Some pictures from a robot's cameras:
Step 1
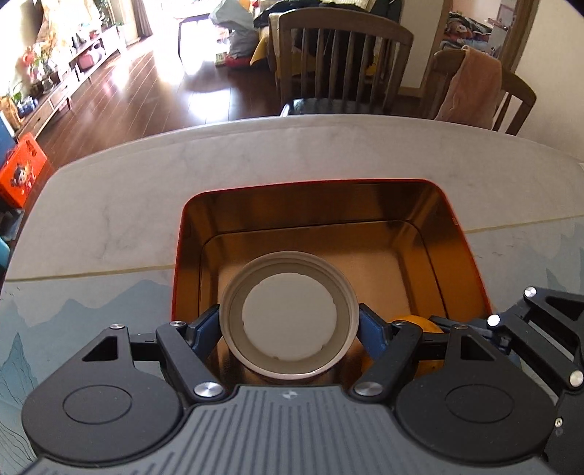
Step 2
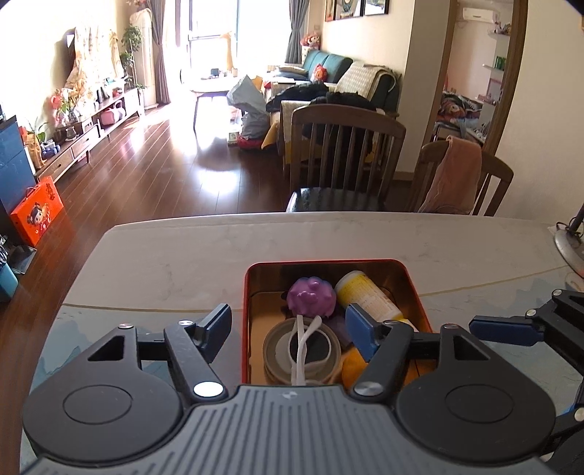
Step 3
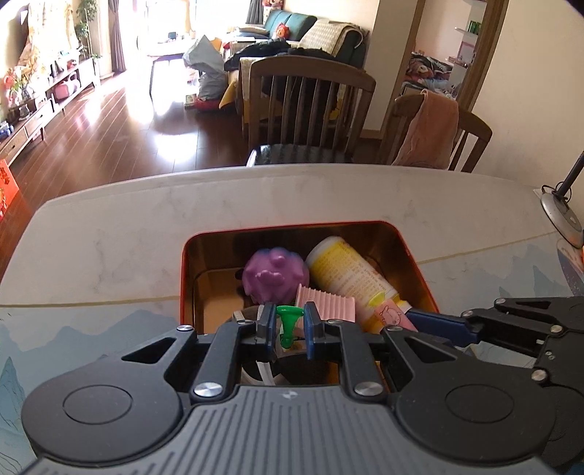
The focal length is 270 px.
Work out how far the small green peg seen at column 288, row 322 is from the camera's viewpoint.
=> around 0.145 meters
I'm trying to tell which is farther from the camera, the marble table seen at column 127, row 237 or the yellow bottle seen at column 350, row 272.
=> the marble table
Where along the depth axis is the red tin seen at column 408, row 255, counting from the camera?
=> around 0.209 meters
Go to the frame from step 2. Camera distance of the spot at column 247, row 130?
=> around 2.175 meters
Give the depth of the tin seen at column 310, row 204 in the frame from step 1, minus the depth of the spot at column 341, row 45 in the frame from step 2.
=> -2.337 meters
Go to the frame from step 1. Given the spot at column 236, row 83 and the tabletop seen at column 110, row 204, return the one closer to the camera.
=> the tabletop seen at column 110, row 204
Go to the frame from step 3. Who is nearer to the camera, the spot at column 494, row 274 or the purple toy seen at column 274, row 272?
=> the purple toy seen at column 274, row 272
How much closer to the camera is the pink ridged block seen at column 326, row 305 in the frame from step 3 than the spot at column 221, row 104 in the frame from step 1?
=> 1.489 meters
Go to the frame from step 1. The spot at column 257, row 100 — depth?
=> around 1.698 meters
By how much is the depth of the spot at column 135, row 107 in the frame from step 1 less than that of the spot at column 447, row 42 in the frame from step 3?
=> 1.027 meters
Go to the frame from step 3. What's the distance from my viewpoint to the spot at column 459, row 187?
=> around 0.408 meters
